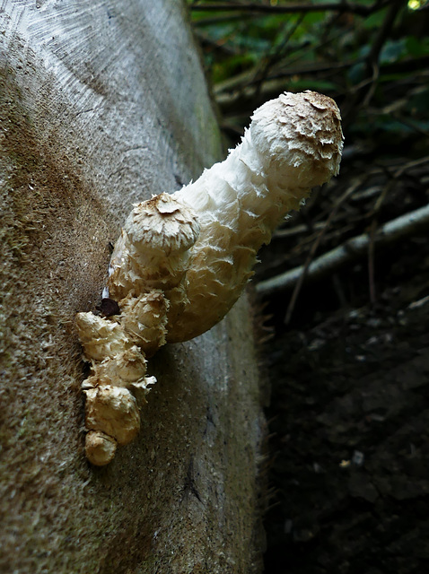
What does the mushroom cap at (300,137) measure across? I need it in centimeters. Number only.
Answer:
4.0
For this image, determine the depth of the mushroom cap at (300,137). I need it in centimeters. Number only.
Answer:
26.6
